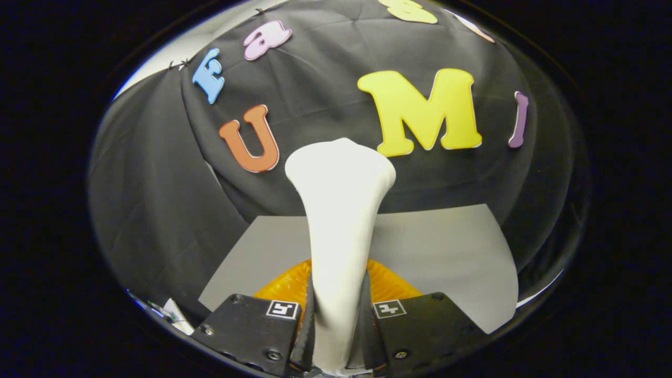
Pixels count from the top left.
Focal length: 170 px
**Question:** Would you say the surface at x=326, y=89 sits under 230 millimeters away from the camera? True or false?
**Answer:** false

**Question:** Compared to the surface at x=446, y=121, how much farther from the lens is the surface at x=257, y=213? Measure in mm.
**Answer:** 424 millimeters

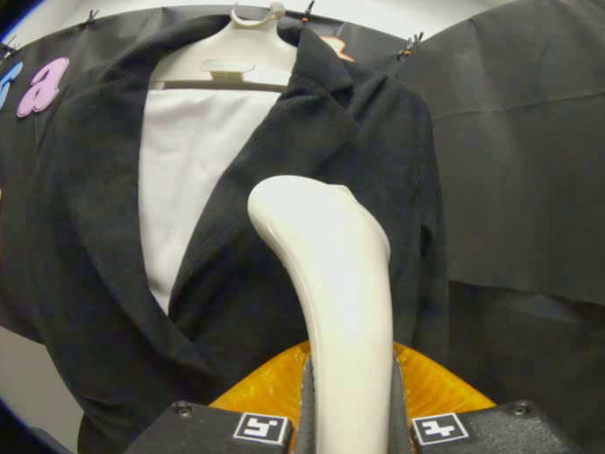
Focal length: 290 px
**Question:** Would you say the surface at x=552, y=78 sits under 100 millimeters away from the camera? True or false?
**Answer:** false

**Question:** Compared to the surface at x=134, y=318, how much farther from the lens is the surface at x=529, y=387? Measure in mm.
**Answer:** 141 millimeters

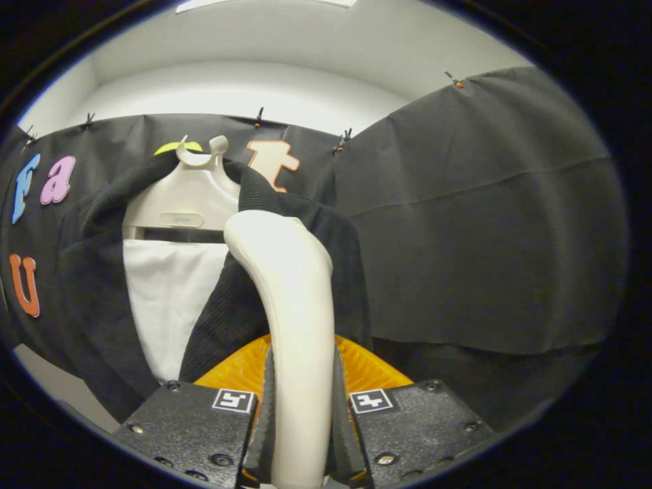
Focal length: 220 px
**Question:** Would you say the surface at x=192, y=238 sits under 100 millimeters away from the camera? True or false?
**Answer:** false

**Question:** Compared to the surface at x=138, y=185, how much farther from the lens is the surface at x=397, y=274? Measure in mm.
**Answer:** 340 millimeters

